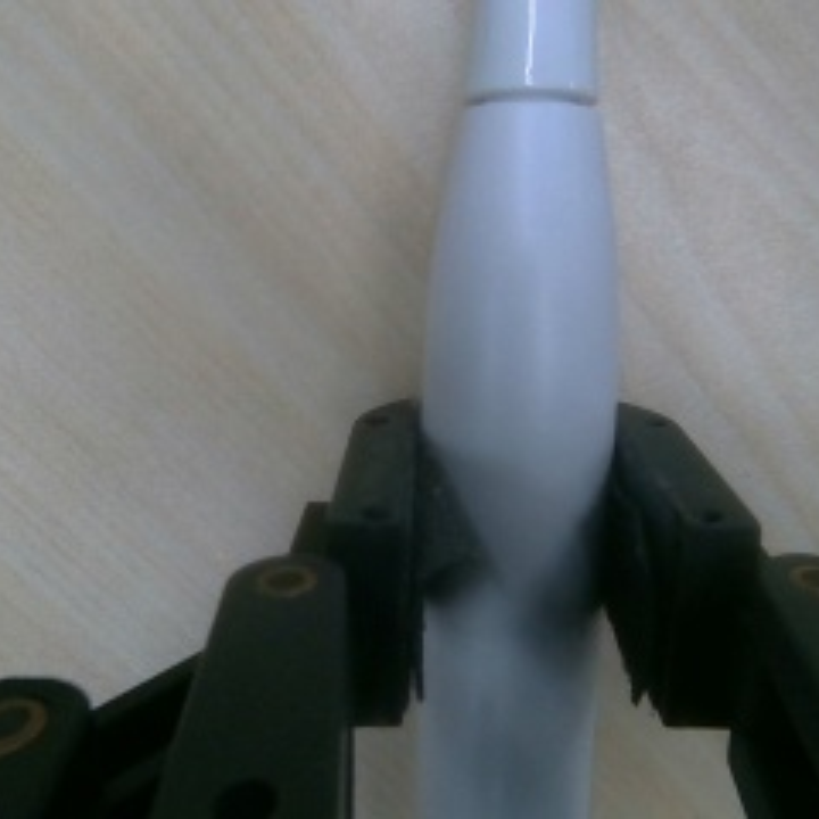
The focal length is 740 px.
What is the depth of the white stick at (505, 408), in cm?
8.3
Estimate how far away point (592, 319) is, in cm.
7.9
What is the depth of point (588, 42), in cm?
7.7
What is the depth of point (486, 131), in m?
0.077
